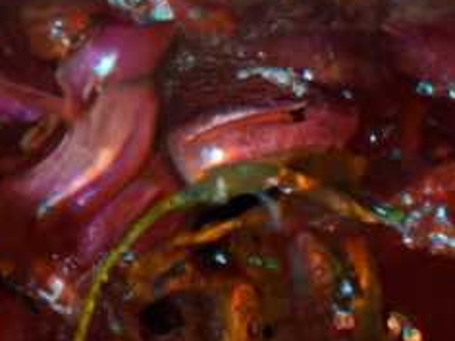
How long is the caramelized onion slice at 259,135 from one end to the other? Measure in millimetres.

I make the caramelized onion slice at 259,135 about 36 mm.

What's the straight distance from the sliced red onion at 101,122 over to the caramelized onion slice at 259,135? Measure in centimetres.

Roughly 3.0 cm in a straight line.

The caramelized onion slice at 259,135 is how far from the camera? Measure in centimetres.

The caramelized onion slice at 259,135 sits about 26.1 cm away.

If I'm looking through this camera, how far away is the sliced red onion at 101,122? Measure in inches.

That's 10.3 in.

